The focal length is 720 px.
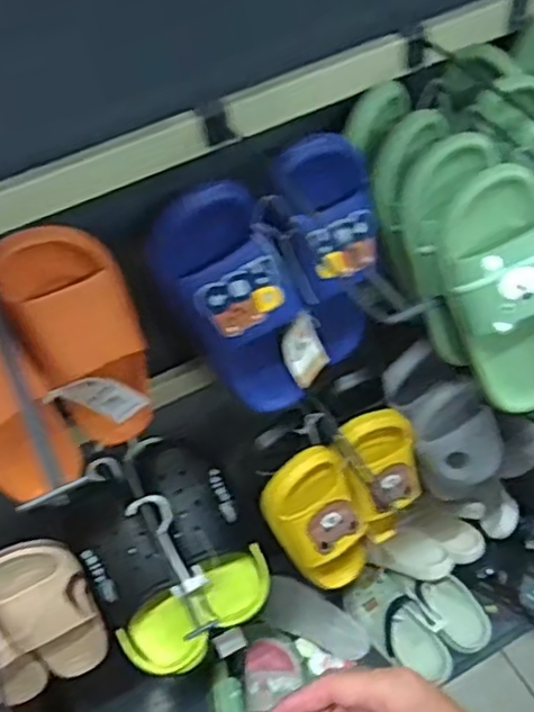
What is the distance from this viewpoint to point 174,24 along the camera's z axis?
108.7 centimetres

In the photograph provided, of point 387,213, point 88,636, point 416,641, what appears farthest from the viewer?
point 416,641

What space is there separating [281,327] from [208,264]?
105mm

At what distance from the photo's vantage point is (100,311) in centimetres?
70.6

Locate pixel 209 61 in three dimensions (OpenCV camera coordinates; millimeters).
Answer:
(-81, -431, 1111)

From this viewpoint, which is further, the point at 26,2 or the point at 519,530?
the point at 519,530

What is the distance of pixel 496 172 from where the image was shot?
678 millimetres

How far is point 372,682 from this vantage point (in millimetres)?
401

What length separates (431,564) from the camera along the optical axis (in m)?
1.43

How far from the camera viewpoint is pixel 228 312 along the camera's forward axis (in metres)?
0.70

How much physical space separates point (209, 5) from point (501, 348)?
0.67 m

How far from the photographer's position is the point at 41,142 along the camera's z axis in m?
1.13

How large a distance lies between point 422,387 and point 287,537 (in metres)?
0.29

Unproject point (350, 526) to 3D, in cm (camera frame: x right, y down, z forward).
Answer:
(10.8, 22.1, 90.7)

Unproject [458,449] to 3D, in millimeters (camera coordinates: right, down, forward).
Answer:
(264, 130, 966)

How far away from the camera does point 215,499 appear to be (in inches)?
39.75

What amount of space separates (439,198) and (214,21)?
54.6cm

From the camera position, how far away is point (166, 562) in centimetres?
98.7

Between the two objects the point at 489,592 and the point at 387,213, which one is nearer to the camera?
the point at 387,213

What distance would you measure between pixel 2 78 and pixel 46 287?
54.4cm

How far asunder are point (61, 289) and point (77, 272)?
2.1cm

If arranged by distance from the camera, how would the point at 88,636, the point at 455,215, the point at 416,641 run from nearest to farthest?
the point at 455,215
the point at 88,636
the point at 416,641
